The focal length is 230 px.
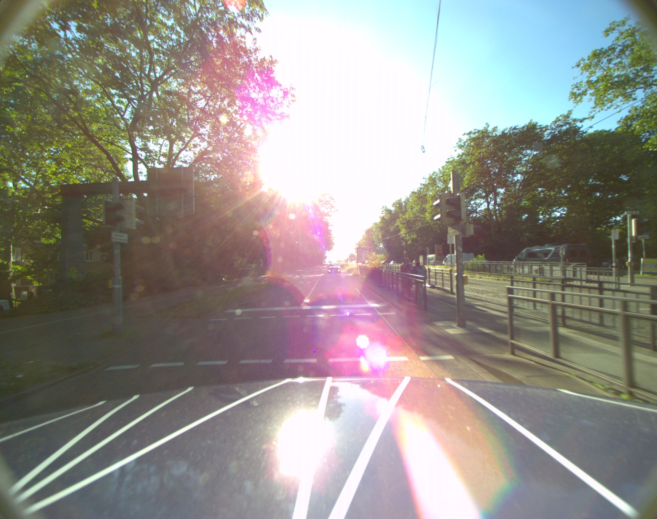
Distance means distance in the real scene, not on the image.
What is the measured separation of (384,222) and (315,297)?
6580 centimetres

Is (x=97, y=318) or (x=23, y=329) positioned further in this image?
(x=97, y=318)

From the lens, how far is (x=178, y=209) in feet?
30.3

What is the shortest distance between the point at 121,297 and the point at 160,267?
355cm

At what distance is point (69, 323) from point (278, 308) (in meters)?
6.03

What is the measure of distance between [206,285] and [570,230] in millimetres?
37801

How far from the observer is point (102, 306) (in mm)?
9208

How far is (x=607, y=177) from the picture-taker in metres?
31.3

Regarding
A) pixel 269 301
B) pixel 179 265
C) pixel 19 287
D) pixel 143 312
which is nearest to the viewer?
pixel 143 312

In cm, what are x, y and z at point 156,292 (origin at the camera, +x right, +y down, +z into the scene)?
(-929, 161, 1233)

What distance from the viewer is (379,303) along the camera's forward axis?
29.9ft

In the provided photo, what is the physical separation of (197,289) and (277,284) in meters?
5.42

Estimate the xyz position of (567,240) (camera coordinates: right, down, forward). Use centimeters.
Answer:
(3074, -277, 2981)

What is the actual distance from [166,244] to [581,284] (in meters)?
24.0

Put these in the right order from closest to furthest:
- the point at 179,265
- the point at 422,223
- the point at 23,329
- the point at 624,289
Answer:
the point at 23,329
the point at 624,289
the point at 179,265
the point at 422,223

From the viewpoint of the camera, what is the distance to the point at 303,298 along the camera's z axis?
1110cm

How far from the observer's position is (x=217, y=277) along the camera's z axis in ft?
62.3

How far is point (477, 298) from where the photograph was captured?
32.4 ft

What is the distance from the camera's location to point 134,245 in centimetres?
1403

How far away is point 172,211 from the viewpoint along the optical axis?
9.22m

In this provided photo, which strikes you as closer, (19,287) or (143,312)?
(143,312)

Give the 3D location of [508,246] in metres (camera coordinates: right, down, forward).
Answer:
(25.51, -2.28, 32.90)

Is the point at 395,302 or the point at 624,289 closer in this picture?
the point at 395,302
